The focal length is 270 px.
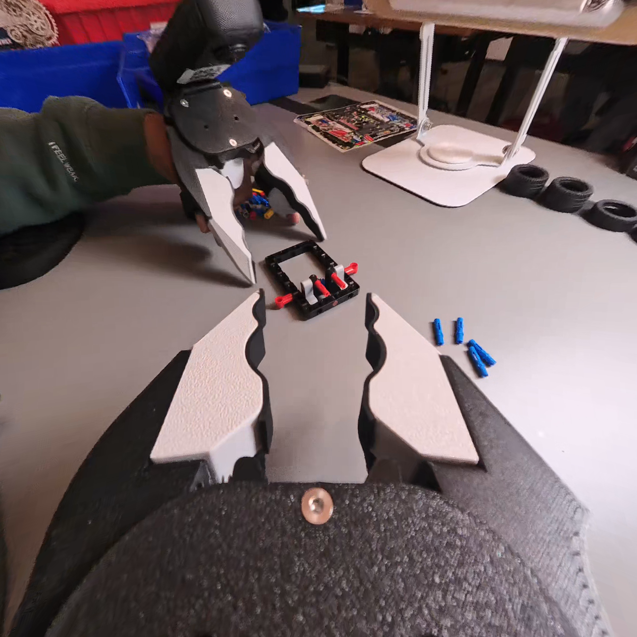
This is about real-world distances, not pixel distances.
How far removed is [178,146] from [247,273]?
112 mm

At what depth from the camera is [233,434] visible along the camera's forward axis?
66 mm

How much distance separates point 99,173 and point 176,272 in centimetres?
11.8

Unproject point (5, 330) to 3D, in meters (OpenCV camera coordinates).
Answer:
(-0.272, 0.011, 0.233)

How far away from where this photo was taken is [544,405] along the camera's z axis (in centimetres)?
18.4

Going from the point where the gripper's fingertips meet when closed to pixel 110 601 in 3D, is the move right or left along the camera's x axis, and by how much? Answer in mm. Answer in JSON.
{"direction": "left", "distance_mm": 30}

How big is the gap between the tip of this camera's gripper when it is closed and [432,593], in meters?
0.127

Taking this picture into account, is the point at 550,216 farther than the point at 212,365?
Yes

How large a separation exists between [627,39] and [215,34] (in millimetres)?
316

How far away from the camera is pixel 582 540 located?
5.48 inches

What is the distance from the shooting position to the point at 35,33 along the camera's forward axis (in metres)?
0.473

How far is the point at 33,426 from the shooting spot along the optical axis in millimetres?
184

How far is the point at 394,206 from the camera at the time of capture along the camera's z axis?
0.331 meters

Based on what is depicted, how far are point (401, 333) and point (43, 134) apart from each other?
1.148ft

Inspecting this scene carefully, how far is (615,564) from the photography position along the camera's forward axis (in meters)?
0.136

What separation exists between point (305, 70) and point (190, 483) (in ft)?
2.716

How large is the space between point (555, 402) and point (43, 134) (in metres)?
0.466

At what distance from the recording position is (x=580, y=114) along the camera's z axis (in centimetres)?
153.7

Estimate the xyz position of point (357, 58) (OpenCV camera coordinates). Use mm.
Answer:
(382, -2545, 2616)

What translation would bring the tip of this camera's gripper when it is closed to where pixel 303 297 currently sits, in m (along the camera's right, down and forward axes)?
(-0.013, -0.004, 0.080)

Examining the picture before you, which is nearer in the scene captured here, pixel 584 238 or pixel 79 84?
pixel 584 238

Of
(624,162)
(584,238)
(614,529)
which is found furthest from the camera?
(624,162)

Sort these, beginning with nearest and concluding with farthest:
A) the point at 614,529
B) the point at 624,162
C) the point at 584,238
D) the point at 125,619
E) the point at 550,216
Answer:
the point at 125,619 → the point at 614,529 → the point at 584,238 → the point at 550,216 → the point at 624,162

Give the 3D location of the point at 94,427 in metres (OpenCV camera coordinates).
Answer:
(-0.153, 0.074, 0.183)

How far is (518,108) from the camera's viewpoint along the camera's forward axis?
166.9 cm

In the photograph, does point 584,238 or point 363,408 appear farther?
point 584,238

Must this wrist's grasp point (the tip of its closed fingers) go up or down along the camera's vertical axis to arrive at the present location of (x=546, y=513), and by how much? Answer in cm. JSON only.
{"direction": "down", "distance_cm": 5.2}
